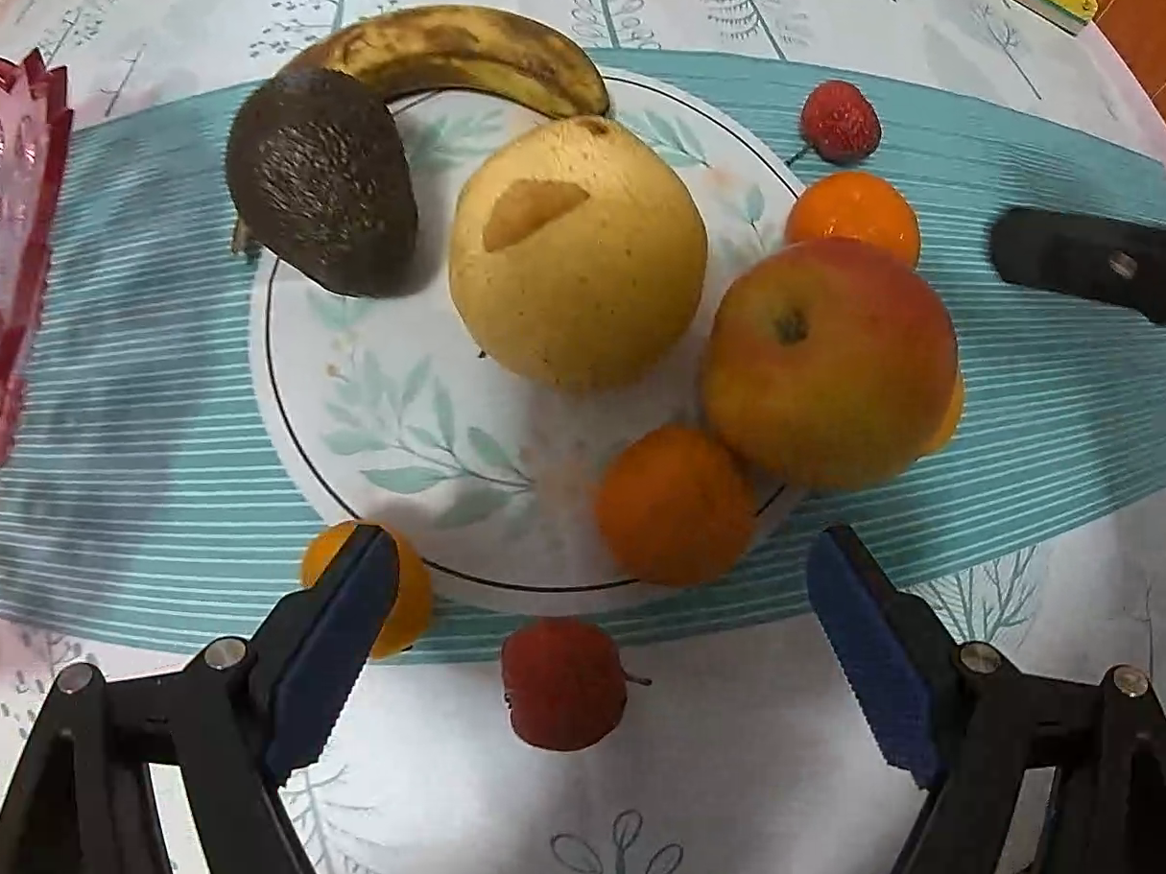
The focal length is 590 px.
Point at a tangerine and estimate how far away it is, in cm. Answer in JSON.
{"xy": [678, 505], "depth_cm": 13.2}
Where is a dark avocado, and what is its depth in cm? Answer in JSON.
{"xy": [321, 182], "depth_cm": 14.1}
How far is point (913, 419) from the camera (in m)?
0.123
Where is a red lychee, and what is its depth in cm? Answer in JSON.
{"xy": [563, 681], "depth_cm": 11.7}
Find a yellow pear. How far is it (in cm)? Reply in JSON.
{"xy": [576, 255], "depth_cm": 12.8}
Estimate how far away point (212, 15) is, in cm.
22.6
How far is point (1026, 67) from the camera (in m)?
0.288
